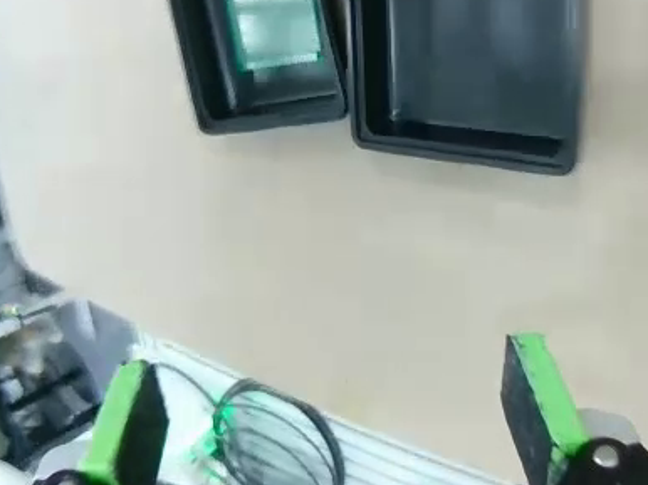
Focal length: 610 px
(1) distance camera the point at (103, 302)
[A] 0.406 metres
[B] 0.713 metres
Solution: B
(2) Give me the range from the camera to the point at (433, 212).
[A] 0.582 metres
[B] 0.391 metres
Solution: B
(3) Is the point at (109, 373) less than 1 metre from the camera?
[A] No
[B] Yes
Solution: A
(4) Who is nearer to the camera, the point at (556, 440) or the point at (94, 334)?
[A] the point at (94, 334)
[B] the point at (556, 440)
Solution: B
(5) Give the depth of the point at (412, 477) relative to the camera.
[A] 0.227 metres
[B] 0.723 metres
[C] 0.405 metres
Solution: B
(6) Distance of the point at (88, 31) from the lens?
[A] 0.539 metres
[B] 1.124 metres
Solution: A
